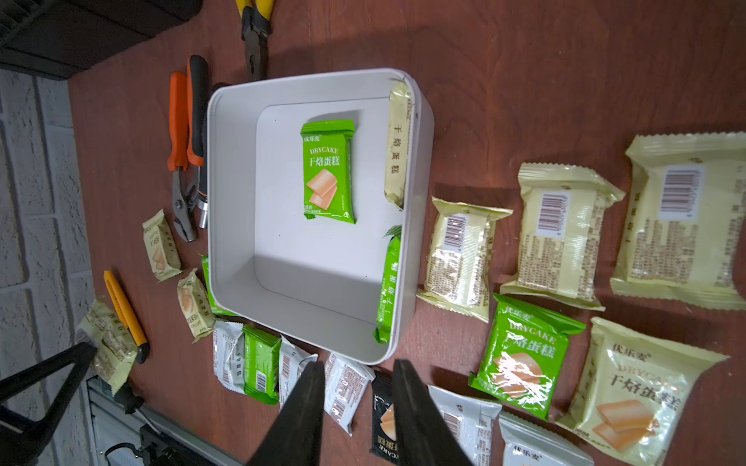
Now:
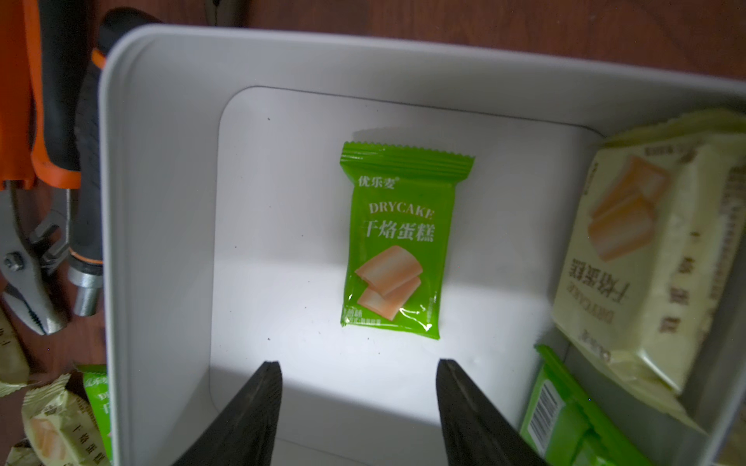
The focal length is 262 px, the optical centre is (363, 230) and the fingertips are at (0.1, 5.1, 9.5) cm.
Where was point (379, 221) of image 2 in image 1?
[315, 158]
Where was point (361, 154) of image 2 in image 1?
[308, 128]
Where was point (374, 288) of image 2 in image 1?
[316, 193]
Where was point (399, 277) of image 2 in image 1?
[327, 186]
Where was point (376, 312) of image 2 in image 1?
[318, 205]
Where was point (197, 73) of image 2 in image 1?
[241, 104]
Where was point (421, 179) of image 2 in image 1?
[330, 134]
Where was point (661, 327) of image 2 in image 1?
[392, 171]
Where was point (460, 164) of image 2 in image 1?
[345, 124]
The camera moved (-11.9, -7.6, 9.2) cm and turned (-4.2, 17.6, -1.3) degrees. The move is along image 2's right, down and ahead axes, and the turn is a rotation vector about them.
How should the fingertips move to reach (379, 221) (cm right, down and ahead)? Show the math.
In image 1: (315, 158)
Lens distortion: small
Without the rotation = (315, 158) rotated by (4.2, -17.6, 1.3) degrees = (223, 125)
Disparity in x = 223 - 379 = -156 px
Pixels from centre = 223 - 363 = -140 px
Depth = (focal length · move right - pixels from centre · move ahead) / disparity = (262 · (-11.9) - (-140) · 9.2) / (-156) = (-3117.8 - (-1288)) / (-156) = -1829.8 / (-156) = 11.7 cm
Right of the camera = (x - centre x) · depth / focal length = (379 - 363) · 11.7 / 262 = 0.7 cm
Down from the camera = (y - centre y) · depth / focal length = (221 - 230) · 11.7 / 262 = -0.4 cm
From the fingertips = (right, down, depth) - fingertips = (0.7, -0.4, 11.7) - (0.1, 5.1, 9.5) = (0.6, -5.5, 2.2) cm
Between the fingers? no
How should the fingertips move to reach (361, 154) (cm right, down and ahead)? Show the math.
In image 1: (308, 128)
Lens distortion: small
Without the rotation = (308, 128) rotated by (4.2, -17.6, 1.3) degrees = (214, 88)
Disparity in x = 214 - 361 = -147 px
Pixels from centre = 214 - 363 = -149 px
Depth = (focal length · move right - pixels from centre · move ahead) / disparity = (262 · (-11.9) - (-149) · 9.2) / (-147) = (-3117.8 - (-1370.8)) / (-147) = -1747 / (-147) = 11.9 cm
Right of the camera ≈ -0.1 cm
Down from the camera ≈ -3.2 cm
From the fingertips = (right, down, depth) - fingertips = (-0.1, -3.2, 11.9) - (0.1, 5.1, 9.5) = (-0.2, -8.3, 2.4) cm
Between the fingers? no
